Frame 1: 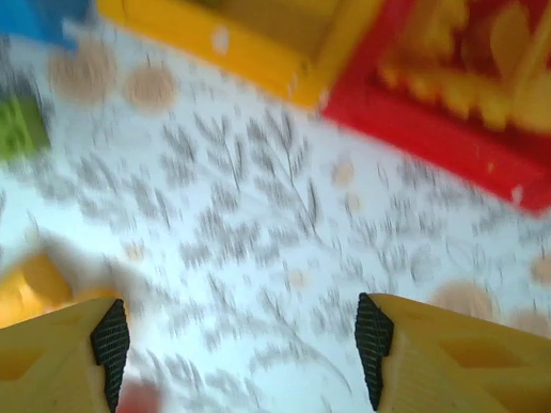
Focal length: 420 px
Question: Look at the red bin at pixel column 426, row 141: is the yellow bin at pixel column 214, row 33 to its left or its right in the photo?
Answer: left

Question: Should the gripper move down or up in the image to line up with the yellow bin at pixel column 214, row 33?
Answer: up

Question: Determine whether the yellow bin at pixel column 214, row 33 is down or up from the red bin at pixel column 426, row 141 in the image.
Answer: up

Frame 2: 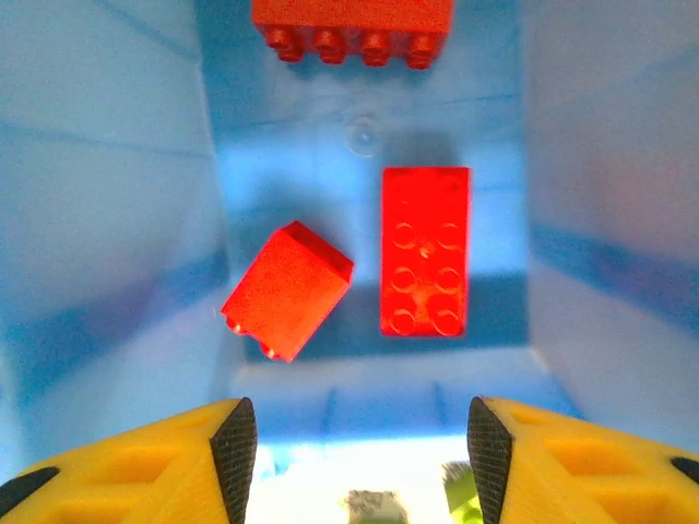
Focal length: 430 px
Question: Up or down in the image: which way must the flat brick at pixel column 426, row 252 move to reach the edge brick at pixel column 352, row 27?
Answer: up

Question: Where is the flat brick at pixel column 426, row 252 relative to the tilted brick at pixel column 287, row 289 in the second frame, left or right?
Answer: right

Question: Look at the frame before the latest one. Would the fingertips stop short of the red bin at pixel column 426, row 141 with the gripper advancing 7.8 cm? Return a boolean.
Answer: true

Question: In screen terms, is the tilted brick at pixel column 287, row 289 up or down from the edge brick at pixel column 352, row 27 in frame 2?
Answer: down

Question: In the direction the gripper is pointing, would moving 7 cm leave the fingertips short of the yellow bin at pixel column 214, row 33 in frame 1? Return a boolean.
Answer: true

